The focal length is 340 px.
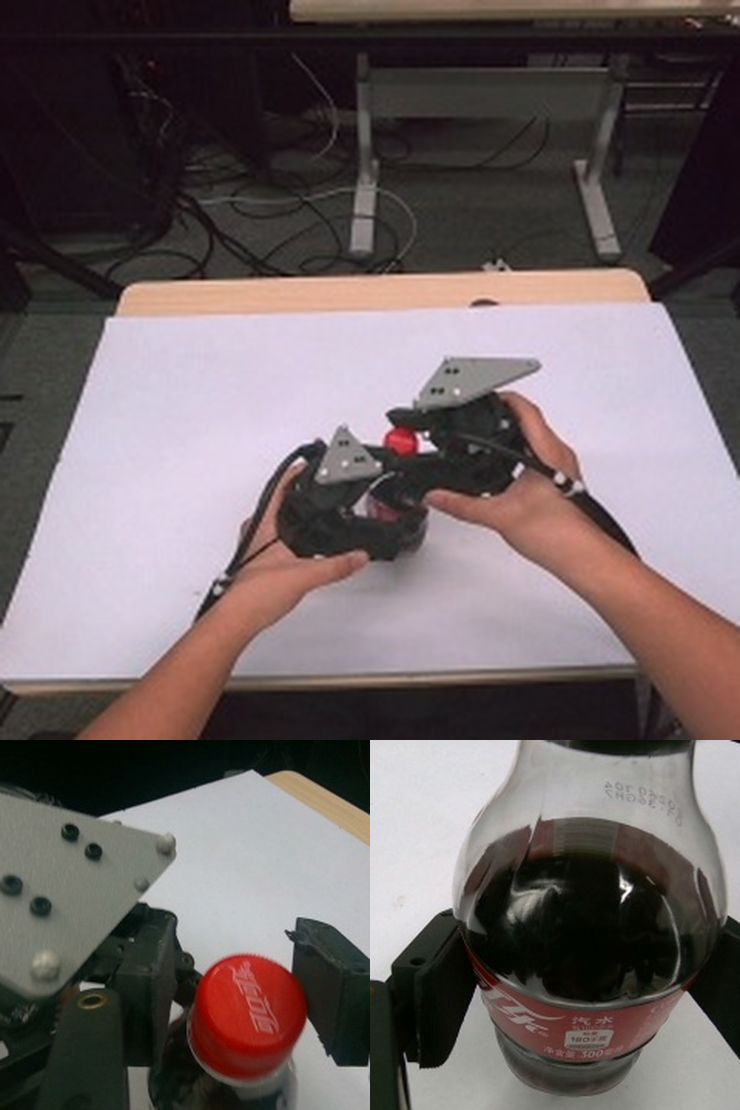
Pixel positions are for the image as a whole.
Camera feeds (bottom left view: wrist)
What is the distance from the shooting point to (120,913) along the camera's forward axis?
7.1 cm

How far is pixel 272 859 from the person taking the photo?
42.1 cm

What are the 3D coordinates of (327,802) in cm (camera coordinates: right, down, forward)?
(24.1, -20.6, 54.7)

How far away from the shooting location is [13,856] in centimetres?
6.2

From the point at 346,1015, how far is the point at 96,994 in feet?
0.21

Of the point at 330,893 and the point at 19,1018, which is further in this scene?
the point at 330,893

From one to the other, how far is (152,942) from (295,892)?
1.035 feet

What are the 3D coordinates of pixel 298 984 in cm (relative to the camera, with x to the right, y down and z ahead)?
(3.4, 1.8, 9.7)

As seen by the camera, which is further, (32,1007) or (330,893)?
(330,893)

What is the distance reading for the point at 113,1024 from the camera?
0.07 metres

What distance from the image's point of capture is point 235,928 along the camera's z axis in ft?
1.15

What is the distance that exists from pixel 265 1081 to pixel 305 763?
1.71 m

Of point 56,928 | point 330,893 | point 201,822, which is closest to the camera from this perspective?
point 56,928

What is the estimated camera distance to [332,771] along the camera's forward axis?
144.5 centimetres

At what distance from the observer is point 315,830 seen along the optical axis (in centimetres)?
46.2

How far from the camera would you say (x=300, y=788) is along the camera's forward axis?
578mm

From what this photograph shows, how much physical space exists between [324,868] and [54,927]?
406 millimetres
